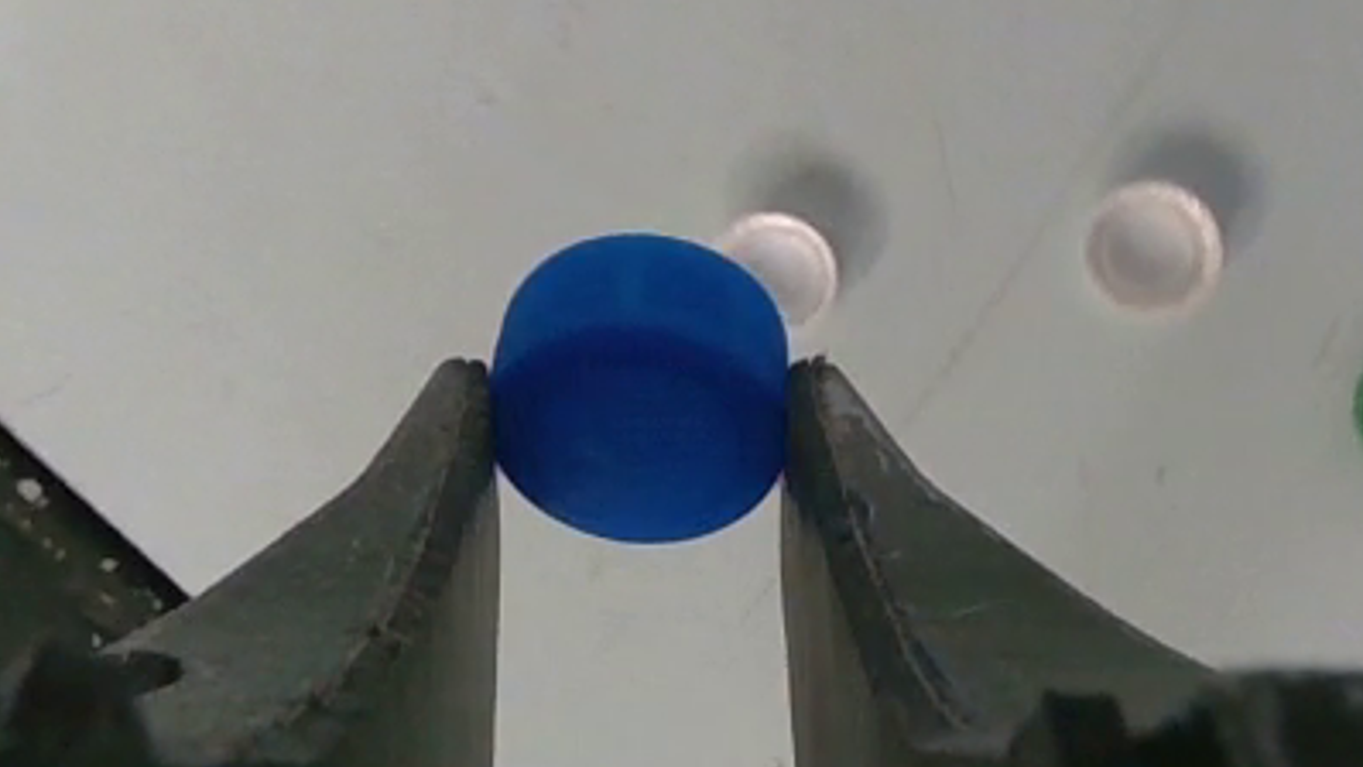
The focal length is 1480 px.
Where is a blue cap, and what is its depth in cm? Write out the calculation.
Location: (645, 347)
Edges: (638, 234), (638, 542)
Size in the image = 542 − 234 = 308 px
Real size ≈ 2.9 cm
Distance from the camera = focal length × real size ÷ size in the image = 1480 × 2.9 ÷ 308 = 13.9 cm
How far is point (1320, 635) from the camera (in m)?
0.332
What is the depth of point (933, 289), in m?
0.357
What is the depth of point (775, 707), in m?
0.362
